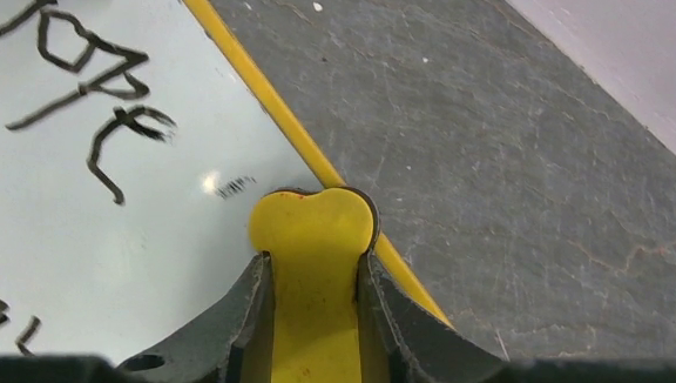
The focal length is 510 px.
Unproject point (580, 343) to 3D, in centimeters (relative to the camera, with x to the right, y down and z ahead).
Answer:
(19.9, 12.5, 41.7)

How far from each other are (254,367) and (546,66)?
476mm

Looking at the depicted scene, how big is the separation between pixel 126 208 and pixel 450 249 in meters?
0.267

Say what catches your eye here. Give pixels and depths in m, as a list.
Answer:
- yellow eraser [312,314]: 0.141 m
- board [6,195]: 0.161 m

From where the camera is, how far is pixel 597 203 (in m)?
0.473

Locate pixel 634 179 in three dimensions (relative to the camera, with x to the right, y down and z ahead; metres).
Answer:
(0.294, -0.012, 0.510)

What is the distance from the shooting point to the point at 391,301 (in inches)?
4.09

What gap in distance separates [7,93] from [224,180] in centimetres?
7.4

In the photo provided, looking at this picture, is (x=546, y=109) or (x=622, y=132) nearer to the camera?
(x=546, y=109)

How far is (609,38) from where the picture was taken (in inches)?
19.87

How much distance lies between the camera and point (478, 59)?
17.50 inches

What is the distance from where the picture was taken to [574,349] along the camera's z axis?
0.413m

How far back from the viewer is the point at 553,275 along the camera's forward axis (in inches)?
16.63

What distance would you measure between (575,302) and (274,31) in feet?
1.069

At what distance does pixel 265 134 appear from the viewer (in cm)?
15.6

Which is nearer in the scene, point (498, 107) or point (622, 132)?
point (498, 107)

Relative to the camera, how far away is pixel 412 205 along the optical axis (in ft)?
1.218

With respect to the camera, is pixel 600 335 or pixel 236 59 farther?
pixel 600 335
